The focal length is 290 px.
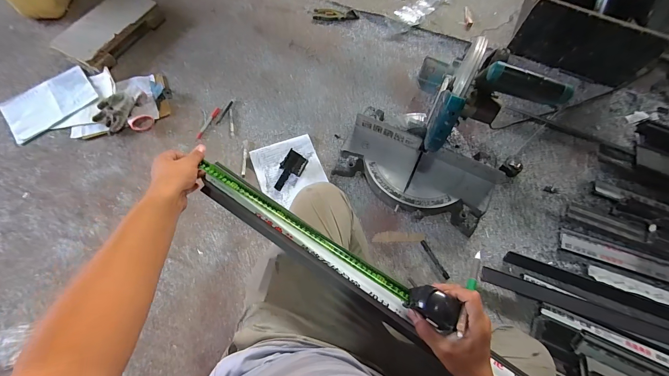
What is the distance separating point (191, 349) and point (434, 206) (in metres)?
0.776

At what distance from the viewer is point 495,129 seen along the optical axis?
1041mm

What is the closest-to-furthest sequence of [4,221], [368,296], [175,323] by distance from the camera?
[368,296]
[175,323]
[4,221]

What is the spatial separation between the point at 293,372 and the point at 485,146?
95.6 centimetres

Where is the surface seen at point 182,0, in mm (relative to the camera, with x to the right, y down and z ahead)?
(-670, -830, 1271)

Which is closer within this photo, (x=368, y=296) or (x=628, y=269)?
(x=368, y=296)

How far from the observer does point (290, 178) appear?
3.146ft

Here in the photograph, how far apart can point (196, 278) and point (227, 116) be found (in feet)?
1.828

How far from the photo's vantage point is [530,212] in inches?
36.03

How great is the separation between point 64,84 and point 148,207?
1.079 meters

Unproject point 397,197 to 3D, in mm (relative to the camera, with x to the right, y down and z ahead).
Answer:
(184, 27, 849)

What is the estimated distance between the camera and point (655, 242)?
83.0cm

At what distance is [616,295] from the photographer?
2.622 feet

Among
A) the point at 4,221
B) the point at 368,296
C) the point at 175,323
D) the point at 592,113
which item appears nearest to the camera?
the point at 368,296

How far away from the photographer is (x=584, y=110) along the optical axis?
1.084 meters

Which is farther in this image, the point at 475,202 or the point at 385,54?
the point at 385,54

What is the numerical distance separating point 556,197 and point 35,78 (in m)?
1.888

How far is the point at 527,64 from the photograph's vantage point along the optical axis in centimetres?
118.1

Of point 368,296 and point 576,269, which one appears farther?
point 576,269

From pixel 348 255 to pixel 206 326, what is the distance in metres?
0.560

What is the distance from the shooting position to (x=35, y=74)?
1089 millimetres

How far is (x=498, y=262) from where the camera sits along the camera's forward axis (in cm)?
85.5

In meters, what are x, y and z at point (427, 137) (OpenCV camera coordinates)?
(0.224, -0.122, 0.689)
